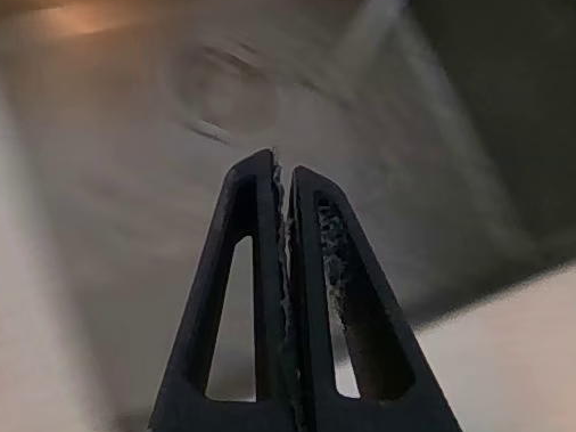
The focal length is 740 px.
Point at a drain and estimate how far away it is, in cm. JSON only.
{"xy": [225, 91], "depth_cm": 73.8}
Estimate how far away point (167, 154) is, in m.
0.685
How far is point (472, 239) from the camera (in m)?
0.751
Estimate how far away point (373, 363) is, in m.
0.097
